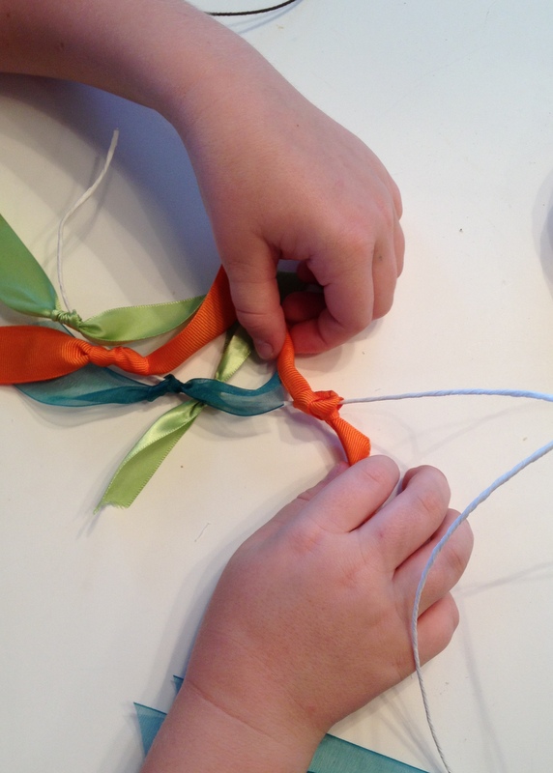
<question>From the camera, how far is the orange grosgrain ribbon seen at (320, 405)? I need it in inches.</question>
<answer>9.0</answer>
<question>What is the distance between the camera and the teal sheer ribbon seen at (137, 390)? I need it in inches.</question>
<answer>9.3</answer>
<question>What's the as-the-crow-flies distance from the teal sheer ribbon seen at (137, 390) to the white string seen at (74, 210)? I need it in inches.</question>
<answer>2.4</answer>
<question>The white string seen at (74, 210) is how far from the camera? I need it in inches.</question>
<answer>9.8</answer>
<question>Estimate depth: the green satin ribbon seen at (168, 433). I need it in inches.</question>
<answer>9.1</answer>
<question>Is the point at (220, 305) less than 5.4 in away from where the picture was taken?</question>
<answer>no</answer>
